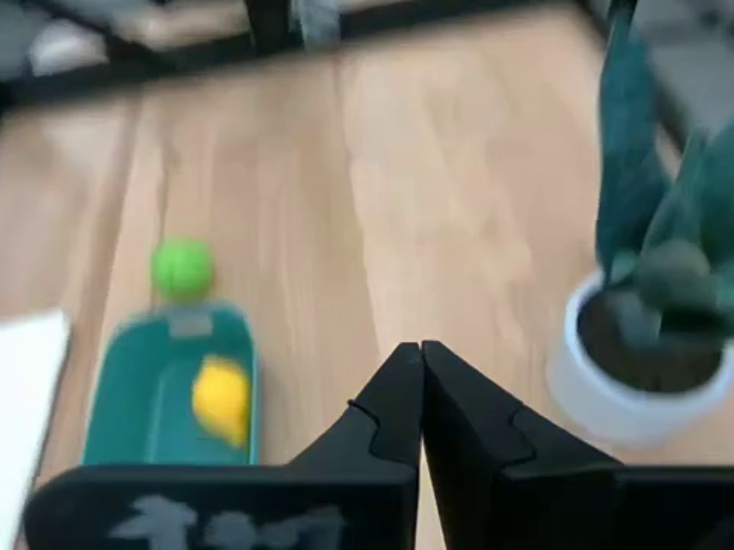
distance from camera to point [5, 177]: 579 mm
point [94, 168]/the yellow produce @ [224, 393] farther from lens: point [94, 168]
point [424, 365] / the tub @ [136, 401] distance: 341 mm
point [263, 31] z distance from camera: 601 mm
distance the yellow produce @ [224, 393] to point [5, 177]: 457 mm
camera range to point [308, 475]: 34 mm
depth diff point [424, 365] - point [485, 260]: -331 mm
